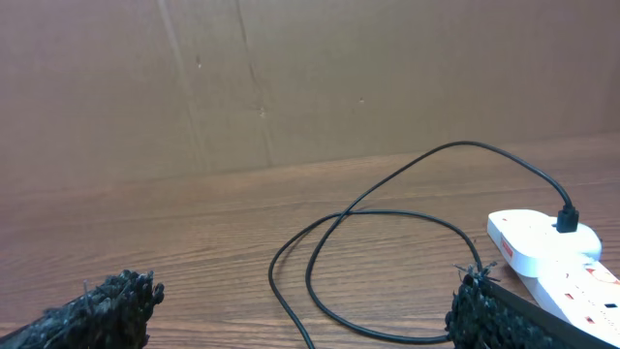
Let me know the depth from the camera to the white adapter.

Estimated at 26 centimetres.

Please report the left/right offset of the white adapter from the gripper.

21 centimetres right, more or less.

